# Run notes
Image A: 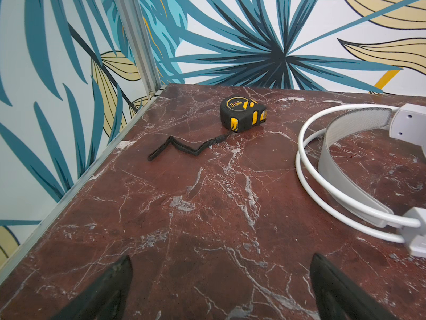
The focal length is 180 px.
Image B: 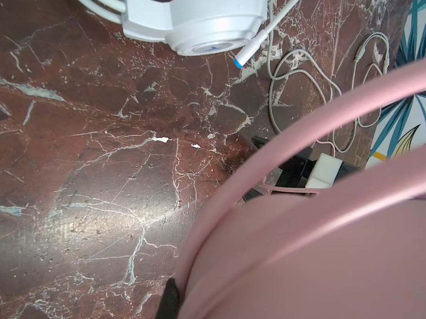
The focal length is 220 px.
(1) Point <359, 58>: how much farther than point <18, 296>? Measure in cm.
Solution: 32.5cm
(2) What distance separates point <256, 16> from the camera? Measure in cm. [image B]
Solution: 18.3cm
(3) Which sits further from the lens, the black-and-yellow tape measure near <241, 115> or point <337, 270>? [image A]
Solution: the black-and-yellow tape measure near <241, 115>
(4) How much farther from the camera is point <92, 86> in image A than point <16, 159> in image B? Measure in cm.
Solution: 16.0cm
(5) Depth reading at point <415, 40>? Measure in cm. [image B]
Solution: 69.1cm
